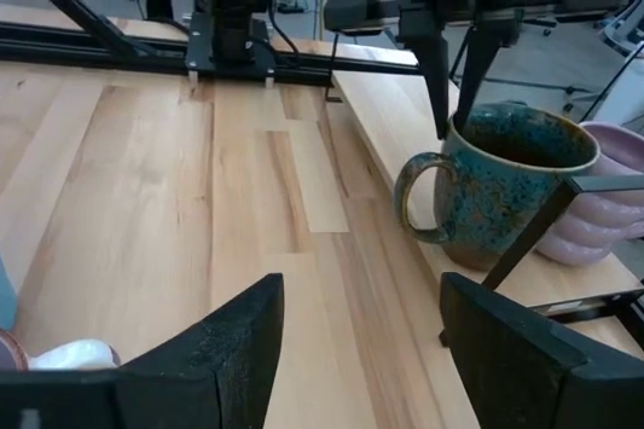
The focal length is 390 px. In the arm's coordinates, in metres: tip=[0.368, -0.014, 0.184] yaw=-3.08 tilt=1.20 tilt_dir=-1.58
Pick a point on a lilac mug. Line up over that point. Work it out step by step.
Lilac mug: pixel (607, 218)
Spot straight below the gripper: below the picture
Offset right in the picture ≈ 0.229 m
Offset up in the picture ≈ 0.162 m
Picture right, in the arm's axes = (cos(yaw), sin(yaw)) = (cos(-3.08), sin(-3.08)) = (-0.998, -0.062)
Picture up, in the arm's axes = (-sin(yaw), cos(yaw)) = (0.062, -0.998)
Move = offset right × picture right + offset up × picture up = 0.229 × (-0.998, -0.062) + 0.162 × (0.062, -0.998) = (-0.218, -0.176) m
Goal = tip + move = (0.368, -0.014) + (-0.218, -0.176) = (0.150, -0.190) m
Length of the move = √((-0.218)² + (-0.176)²) = 0.280 m
Lined up before the move (within 0.02 m)? 0.280 ≥ 0.02, so no
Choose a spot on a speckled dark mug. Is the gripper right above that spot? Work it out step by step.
Speckled dark mug: pixel (521, 149)
Spot straight below the gripper: below the picture
Offset right in the picture ≈ 0.157 m
Offset up in the picture ≈ 0.204 m
Picture right, in the arm's axes = (cos(yaw), sin(yaw)) = (cos(-3.08), sin(-3.08)) = (-0.998, -0.062)
Picture up, in the arm's axes = (-sin(yaw), cos(yaw)) = (0.062, -0.998)
Move = offset right × picture right + offset up × picture up = 0.157 × (-0.998, -0.062) + 0.204 × (0.062, -0.998) = (-0.144, -0.213) m
Goal = tip + move = (0.368, -0.014) + (-0.144, -0.213) = (0.224, -0.227) m
Length of the move = √((-0.144)² + (-0.213)²) = 0.257 m
Lined up (within 0.02 m)? 0.257 ≥ 0.02, so no
